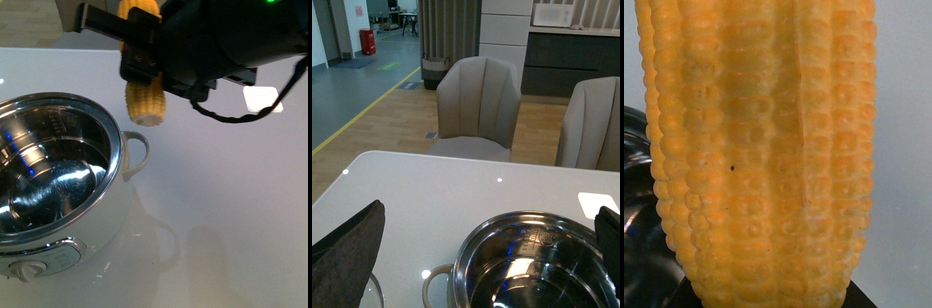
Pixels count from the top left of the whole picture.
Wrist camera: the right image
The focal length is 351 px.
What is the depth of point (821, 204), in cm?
6.4
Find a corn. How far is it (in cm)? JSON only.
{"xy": [759, 160], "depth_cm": 6.2}
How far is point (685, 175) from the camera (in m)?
0.07
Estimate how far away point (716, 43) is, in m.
0.06
